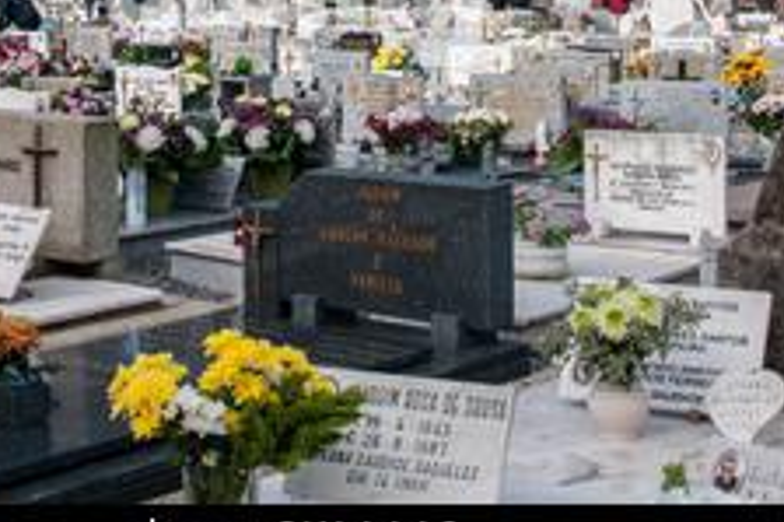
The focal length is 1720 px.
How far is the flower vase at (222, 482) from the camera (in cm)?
570.1
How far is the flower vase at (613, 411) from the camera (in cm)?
741.4
